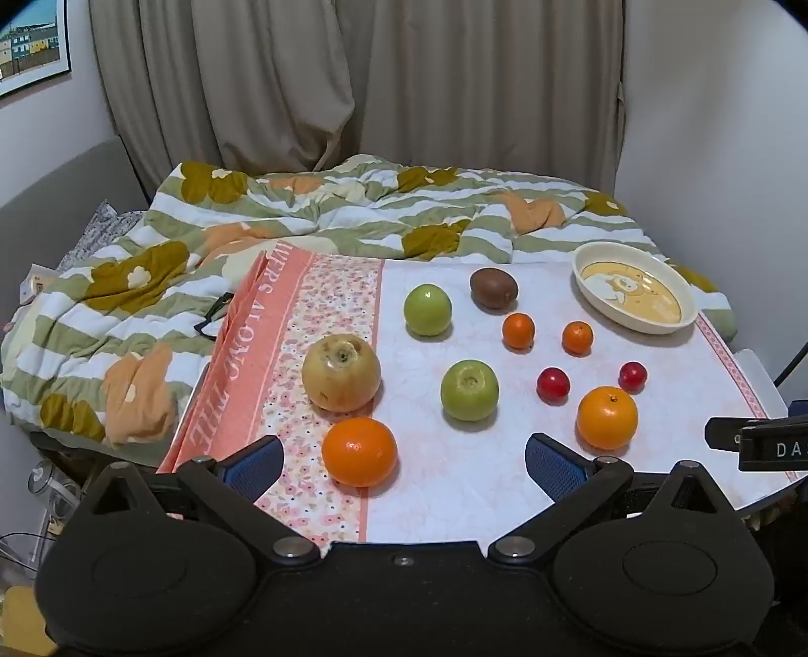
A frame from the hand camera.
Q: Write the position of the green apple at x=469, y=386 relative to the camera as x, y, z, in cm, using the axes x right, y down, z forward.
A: [5.4, 2.8, 31.1]
